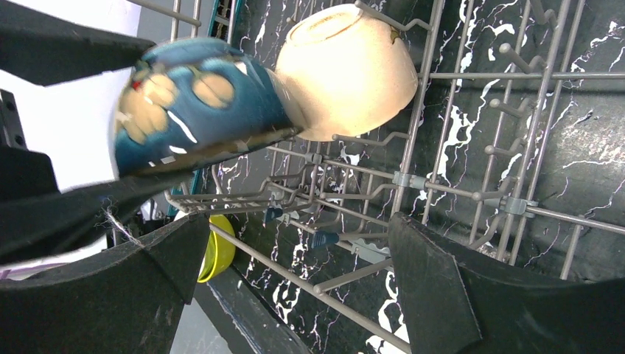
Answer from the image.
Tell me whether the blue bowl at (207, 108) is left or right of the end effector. left
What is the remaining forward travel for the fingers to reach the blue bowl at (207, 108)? 4.5 centimeters ahead.
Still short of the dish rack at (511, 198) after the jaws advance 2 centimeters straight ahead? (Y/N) Y
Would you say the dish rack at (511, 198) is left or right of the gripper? Hmm, right.
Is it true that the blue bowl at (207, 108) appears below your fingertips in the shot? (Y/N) N.
